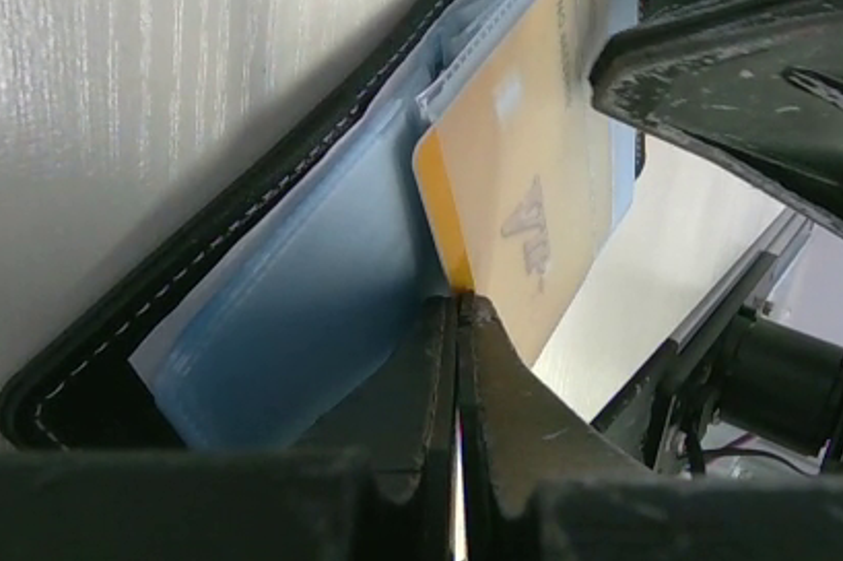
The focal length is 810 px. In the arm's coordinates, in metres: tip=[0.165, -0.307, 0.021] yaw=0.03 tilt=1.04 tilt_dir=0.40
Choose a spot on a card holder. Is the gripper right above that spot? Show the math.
Card holder: at (79, 394)
Where the gripper would land: (407, 294)
Offset right in the picture ≈ -0.067 m
Offset up in the picture ≈ 0.031 m (as if seen from straight overhead; perspective puts the point's pixel below the landing spot)
Picture right, in the arm's axes = (cos(yaw), sin(yaw)) = (cos(0.03), sin(0.03)) = (1.000, 0.030)
Picture up, in the arm's axes = (-sin(yaw), cos(yaw)) = (-0.030, 1.000)
Move = offset right * picture right + offset up * picture up = -0.067 * (1.000, 0.030) + 0.031 * (-0.030, 1.000) = (-0.068, 0.029) m
New position = tip + move = (0.165, -0.307) + (-0.068, 0.029) = (0.097, -0.278) m
Distance to move = sqrt((-0.068)^2 + 0.029^2) = 0.074 m
Lined up (within 0.02 m)? 0.074 >= 0.02, so no
